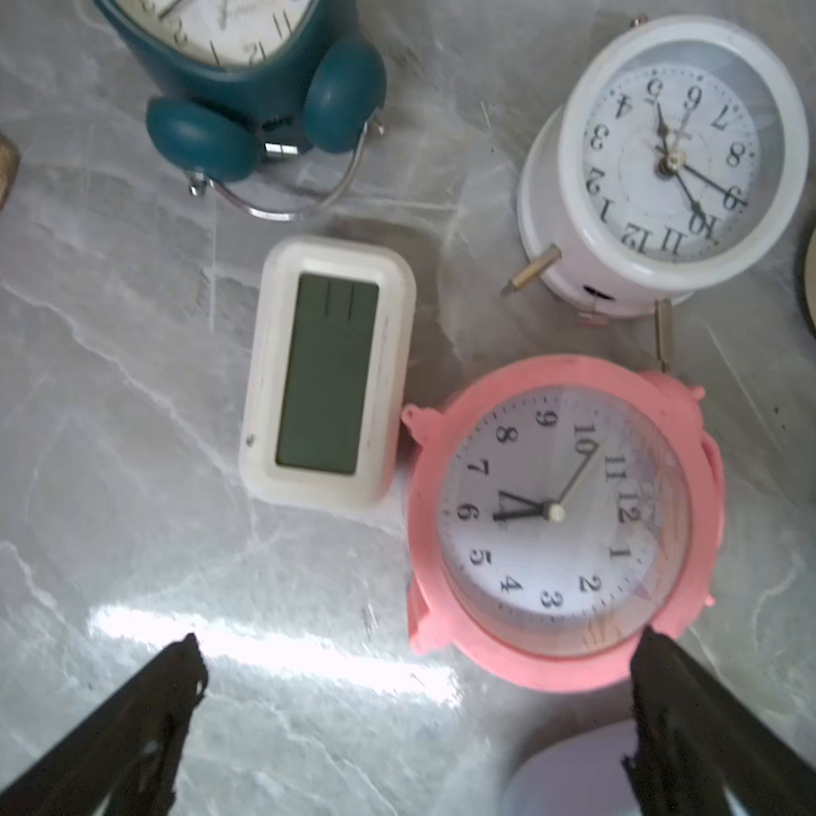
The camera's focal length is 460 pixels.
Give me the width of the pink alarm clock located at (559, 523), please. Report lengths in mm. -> Just about 107 mm.
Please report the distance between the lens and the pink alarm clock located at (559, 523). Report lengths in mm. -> 166 mm.
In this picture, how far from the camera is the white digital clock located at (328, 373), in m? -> Roughly 0.161 m.
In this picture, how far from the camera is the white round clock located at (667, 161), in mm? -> The depth is 152 mm.
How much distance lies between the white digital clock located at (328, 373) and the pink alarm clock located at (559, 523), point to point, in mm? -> I get 97 mm.
